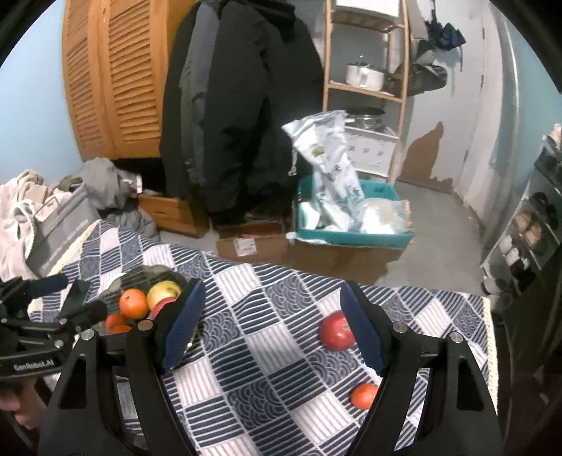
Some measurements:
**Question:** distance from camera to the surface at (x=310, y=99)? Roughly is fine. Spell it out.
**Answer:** Sixty-two centimetres

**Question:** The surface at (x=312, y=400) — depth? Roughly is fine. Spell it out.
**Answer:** Twenty-five centimetres

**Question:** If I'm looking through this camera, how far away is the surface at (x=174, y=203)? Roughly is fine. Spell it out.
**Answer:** Eighty-nine centimetres

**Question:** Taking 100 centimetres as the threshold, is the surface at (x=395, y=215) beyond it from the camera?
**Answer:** No

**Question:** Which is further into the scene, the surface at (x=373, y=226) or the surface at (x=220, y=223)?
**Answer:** The surface at (x=220, y=223)

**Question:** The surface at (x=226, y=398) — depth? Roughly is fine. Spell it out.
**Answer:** Twenty-four centimetres

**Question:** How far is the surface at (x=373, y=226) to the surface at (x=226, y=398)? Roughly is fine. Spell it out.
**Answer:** Fifty-six centimetres

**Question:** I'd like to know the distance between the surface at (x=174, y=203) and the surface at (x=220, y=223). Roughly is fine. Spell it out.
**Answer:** Twenty-three centimetres

